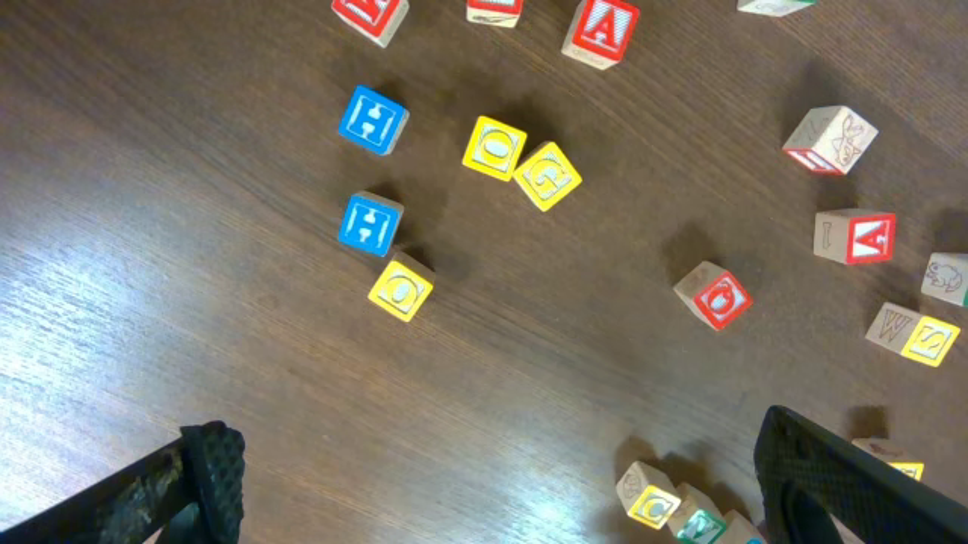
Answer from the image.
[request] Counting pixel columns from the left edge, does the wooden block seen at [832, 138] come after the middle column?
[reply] Yes.
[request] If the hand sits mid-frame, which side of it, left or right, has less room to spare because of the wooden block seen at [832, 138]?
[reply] Right.
